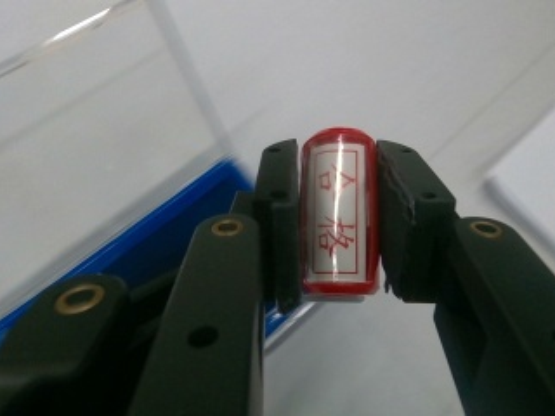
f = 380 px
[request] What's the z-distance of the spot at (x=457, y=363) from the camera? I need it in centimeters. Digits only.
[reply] 7.4
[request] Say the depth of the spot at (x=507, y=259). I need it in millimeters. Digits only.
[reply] 67
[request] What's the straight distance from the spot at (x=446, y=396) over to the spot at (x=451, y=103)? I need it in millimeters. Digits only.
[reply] 169
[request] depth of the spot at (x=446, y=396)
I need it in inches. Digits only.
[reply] 6.7
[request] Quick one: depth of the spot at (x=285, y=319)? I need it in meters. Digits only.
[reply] 0.173
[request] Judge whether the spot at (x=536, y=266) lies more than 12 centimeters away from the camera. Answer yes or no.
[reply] no
